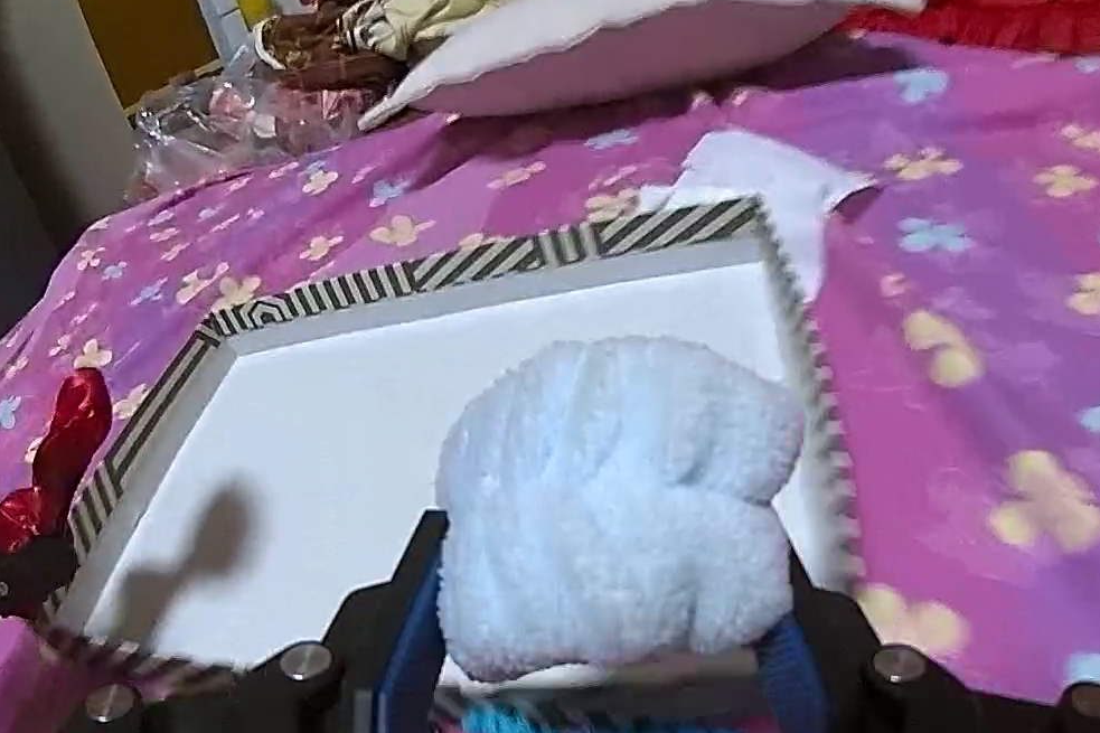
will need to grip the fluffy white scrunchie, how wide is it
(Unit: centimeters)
Approximately 5.0 cm.
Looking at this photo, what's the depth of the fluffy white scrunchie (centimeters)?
Approximately 9.9 cm.
